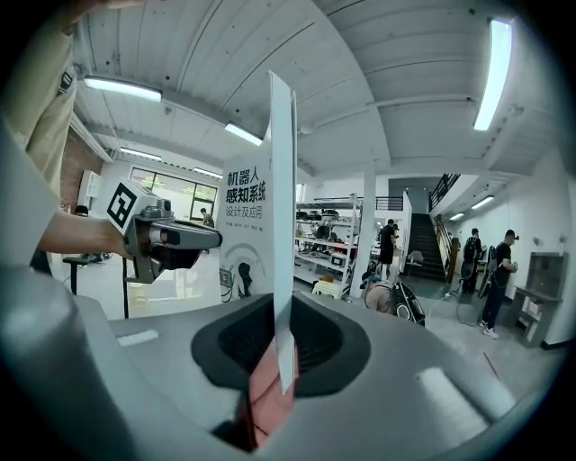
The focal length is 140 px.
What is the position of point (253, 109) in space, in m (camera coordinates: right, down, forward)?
(-0.487, -1.755, 1.633)

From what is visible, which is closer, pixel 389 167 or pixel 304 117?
pixel 304 117

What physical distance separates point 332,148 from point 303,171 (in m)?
1.01

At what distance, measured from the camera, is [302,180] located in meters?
3.87

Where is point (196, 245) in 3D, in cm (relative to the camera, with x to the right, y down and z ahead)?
(-12.3, 2.6, 16.8)

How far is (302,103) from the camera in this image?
4.777ft

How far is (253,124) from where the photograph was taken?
1.99 m

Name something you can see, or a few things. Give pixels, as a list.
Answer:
- book (245,203)

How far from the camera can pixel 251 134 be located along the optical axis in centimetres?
178.0

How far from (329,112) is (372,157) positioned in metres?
1.41

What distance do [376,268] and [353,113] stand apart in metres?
2.88

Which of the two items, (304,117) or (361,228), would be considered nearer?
(304,117)

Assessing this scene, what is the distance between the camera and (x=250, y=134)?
5.810ft

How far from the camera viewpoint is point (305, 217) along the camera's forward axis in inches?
119.11

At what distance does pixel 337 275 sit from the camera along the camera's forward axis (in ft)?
9.33

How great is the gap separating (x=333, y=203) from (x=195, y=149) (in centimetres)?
359.1

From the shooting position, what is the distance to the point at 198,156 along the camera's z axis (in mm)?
3035
